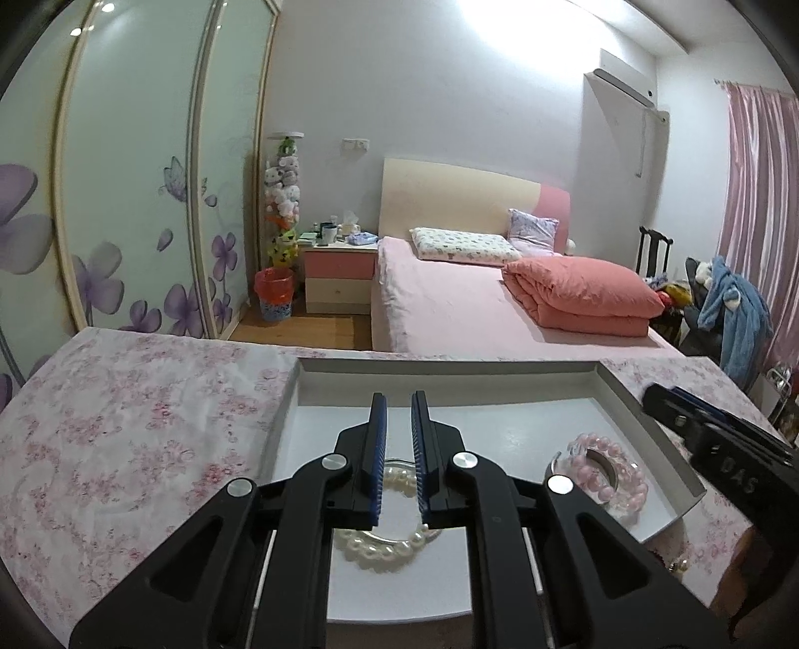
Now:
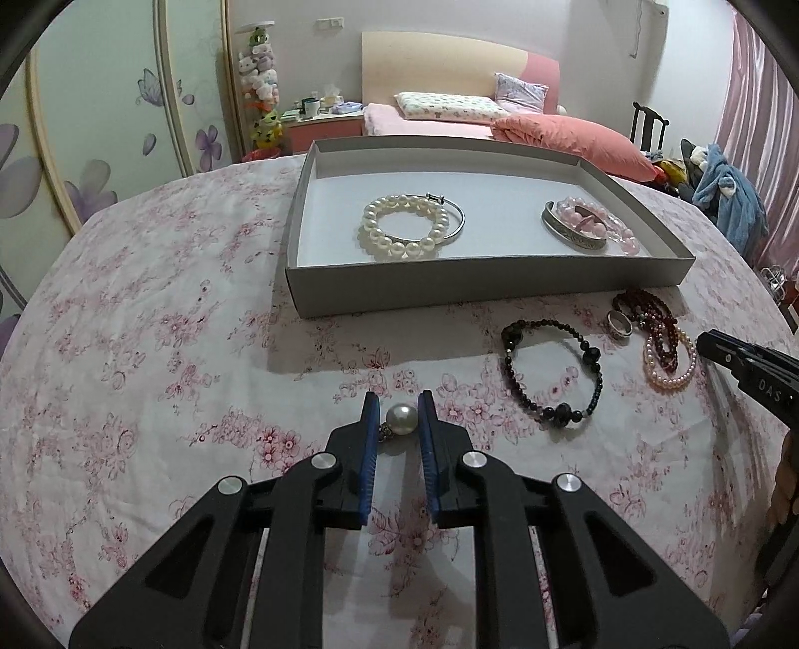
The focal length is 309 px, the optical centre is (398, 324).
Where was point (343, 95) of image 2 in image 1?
[360, 224]
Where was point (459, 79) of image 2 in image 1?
[473, 215]
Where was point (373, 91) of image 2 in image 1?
[390, 222]
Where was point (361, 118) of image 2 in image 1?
[375, 252]
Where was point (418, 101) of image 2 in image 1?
[432, 239]
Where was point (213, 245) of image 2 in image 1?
[181, 478]
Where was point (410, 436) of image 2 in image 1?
out of view
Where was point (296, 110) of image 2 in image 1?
[313, 233]
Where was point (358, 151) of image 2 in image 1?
[347, 375]
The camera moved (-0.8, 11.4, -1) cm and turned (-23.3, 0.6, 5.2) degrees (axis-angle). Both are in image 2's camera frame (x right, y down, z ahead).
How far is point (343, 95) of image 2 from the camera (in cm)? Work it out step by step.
Same point in image 1: (360, 224)
Lens distortion: too large to triangulate
Depth ≈ 164.7 cm
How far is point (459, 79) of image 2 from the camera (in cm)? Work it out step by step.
Same point in image 1: (473, 215)
Lens distortion: too large to triangulate
Depth ≈ 158.6 cm
